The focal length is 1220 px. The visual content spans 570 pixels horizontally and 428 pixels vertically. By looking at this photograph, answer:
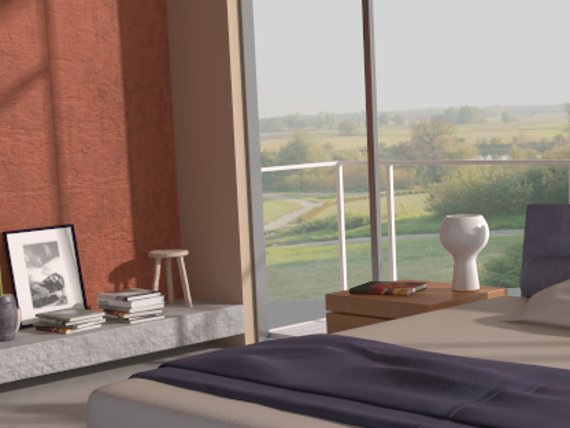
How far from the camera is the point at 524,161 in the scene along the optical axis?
681cm

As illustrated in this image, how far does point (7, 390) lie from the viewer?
6.52 meters

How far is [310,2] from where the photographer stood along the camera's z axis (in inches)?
947

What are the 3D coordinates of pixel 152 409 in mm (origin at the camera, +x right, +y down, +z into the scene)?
(-396, 584, 3606)

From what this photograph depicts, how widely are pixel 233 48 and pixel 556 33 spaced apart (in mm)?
18236

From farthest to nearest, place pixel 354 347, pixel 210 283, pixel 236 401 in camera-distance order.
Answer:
pixel 210 283 > pixel 354 347 > pixel 236 401

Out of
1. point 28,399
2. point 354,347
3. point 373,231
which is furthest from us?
point 373,231

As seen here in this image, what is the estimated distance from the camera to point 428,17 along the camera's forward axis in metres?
24.2

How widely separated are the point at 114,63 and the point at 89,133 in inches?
18.0

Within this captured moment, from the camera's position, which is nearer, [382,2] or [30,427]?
[30,427]

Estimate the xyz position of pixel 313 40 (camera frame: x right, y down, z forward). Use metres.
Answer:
(0.55, -3.39, 24.10)

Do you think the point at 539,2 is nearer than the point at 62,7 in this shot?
No

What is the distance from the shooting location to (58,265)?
278 inches

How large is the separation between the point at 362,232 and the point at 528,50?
488 cm

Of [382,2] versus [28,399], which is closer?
[28,399]

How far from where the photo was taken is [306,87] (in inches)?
951

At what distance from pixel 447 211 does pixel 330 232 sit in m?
2.39

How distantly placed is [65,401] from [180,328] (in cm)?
103

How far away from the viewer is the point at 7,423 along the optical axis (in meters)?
5.78

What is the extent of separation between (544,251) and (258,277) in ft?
8.14

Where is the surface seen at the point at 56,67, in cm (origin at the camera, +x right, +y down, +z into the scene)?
(-132, -84, 710)

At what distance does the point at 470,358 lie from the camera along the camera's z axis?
393 cm

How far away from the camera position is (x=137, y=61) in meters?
7.49
